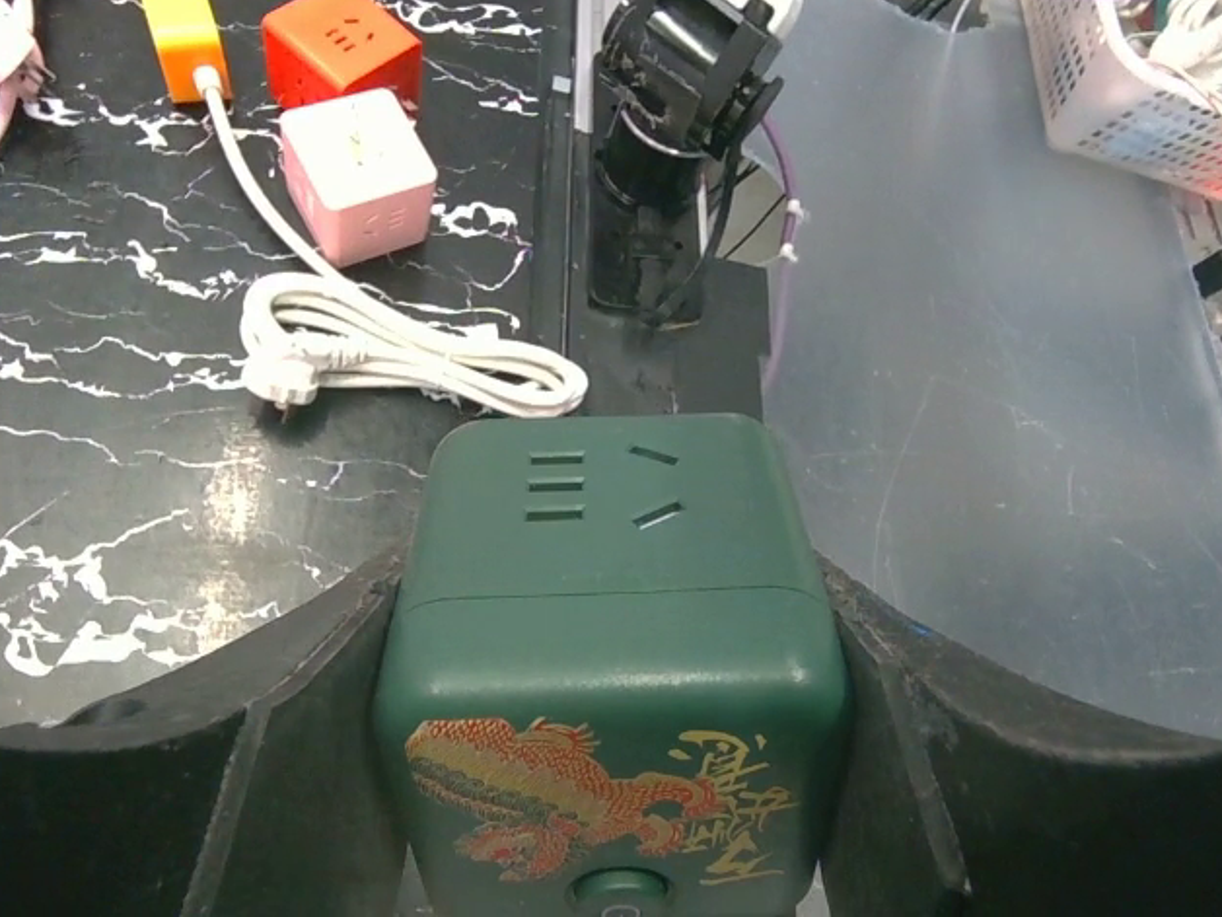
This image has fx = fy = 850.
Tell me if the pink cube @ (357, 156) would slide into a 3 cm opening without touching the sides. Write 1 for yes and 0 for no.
0
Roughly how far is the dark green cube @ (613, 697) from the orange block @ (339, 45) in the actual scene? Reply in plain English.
Taking depth into account, the dark green cube @ (613, 697) and the orange block @ (339, 45) are 44.9 cm apart.
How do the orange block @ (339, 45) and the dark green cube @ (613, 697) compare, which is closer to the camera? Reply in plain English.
Of the orange block @ (339, 45) and the dark green cube @ (613, 697), the camera is closer to the dark green cube.
